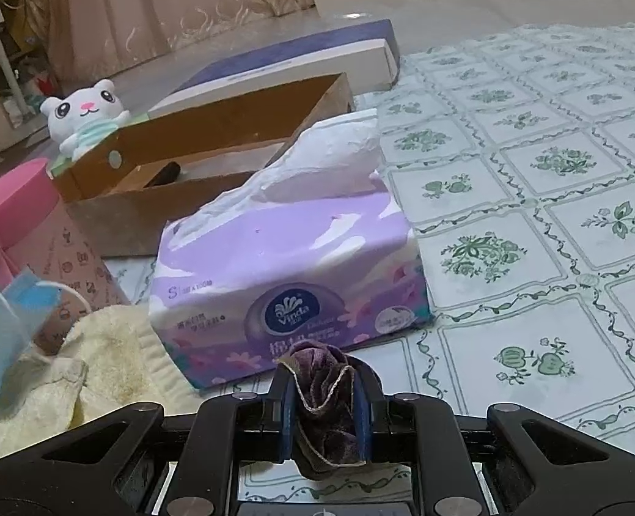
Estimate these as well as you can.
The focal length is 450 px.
The actual distance between pixel (293, 269) and pixel (631, 393) is close to 167 millimeters.
Of pixel (431, 7) and pixel (541, 257), the camera is closer to pixel (541, 257).
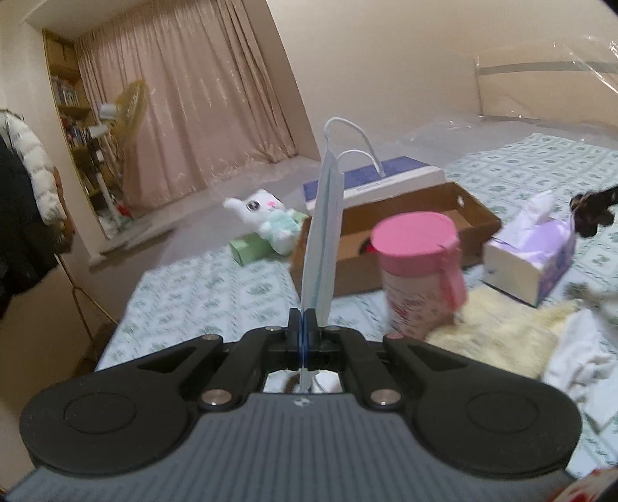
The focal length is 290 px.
The actual distance between pixel (291, 66) and pixel (67, 275) is close to 1615 millimeters.
Of pixel (513, 284) and pixel (413, 67), the camera is closer to pixel (513, 284).
